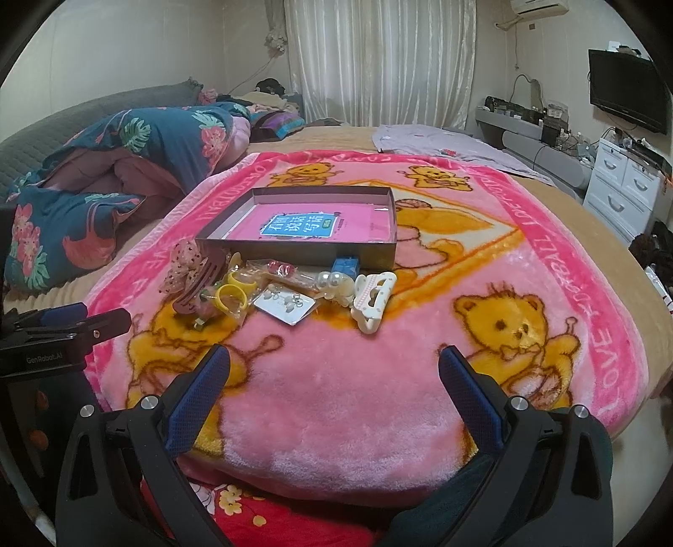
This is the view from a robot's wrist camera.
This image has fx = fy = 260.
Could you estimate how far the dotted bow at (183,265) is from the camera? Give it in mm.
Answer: Approximately 324 millimeters.
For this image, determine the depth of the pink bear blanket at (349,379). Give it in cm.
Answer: Approximately 22 centimeters.
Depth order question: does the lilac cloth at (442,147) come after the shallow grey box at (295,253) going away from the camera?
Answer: Yes.
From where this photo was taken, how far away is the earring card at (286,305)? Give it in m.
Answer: Approximately 0.27 meters.
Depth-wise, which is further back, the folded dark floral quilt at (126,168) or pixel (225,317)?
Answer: The folded dark floral quilt at (126,168).
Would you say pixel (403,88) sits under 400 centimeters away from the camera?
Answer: Yes.
